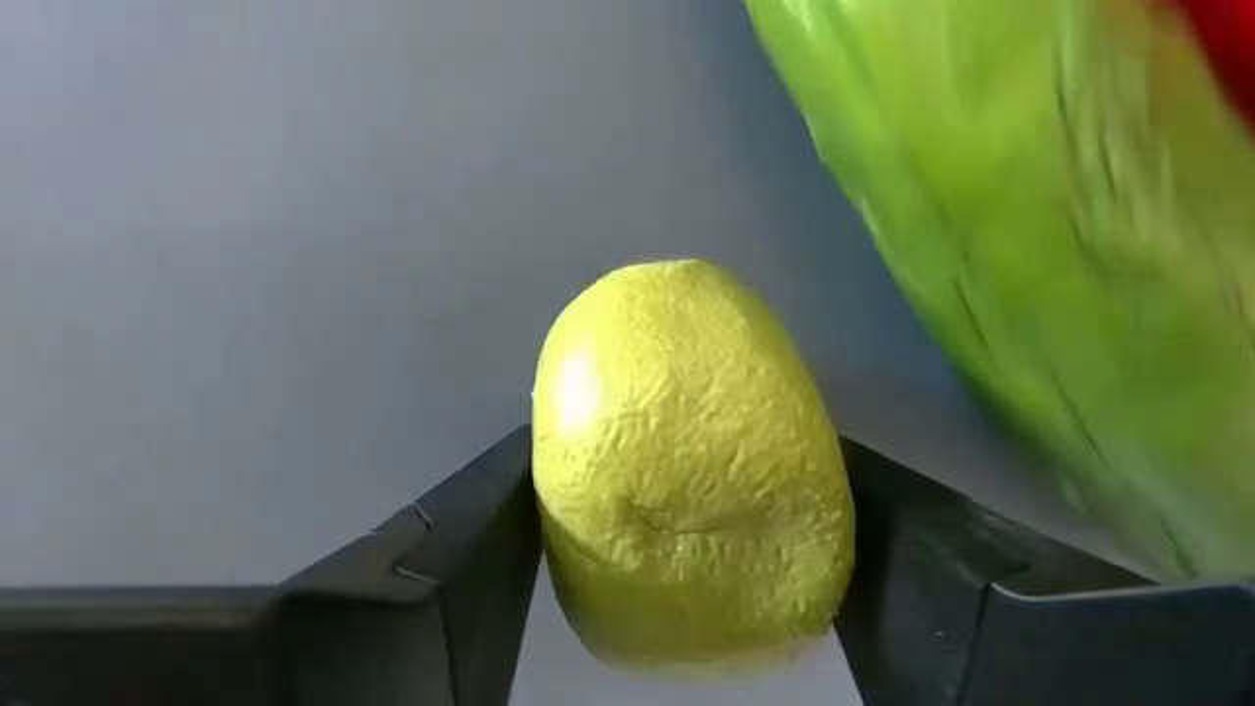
Question: Does the small rounded yellow-green lime measure less than 50 mm from side to side? True or false?
Answer: true

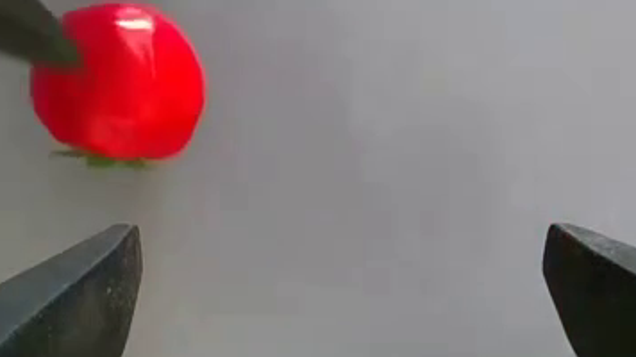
Question: Does the tomato measure less than 30 mm from side to side? True or false?
Answer: false

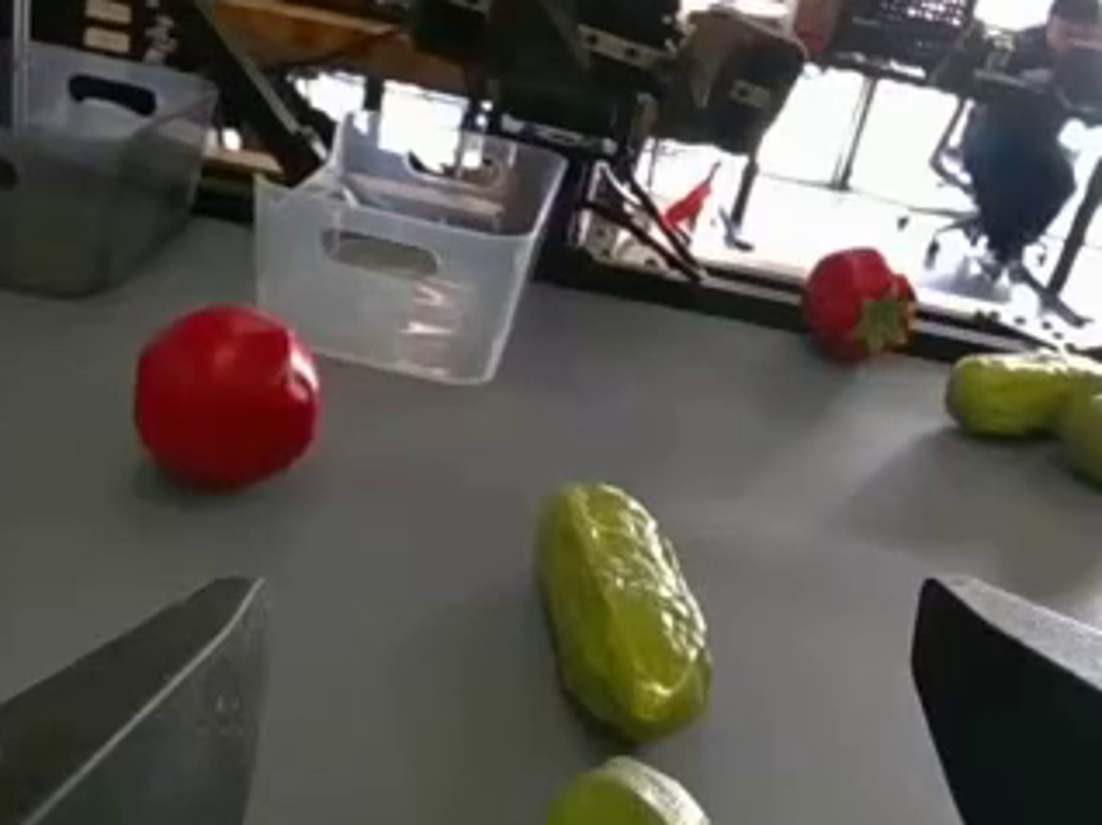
Question: Does the cucumber measure less than 77 mm from side to side? True or false?
Answer: true

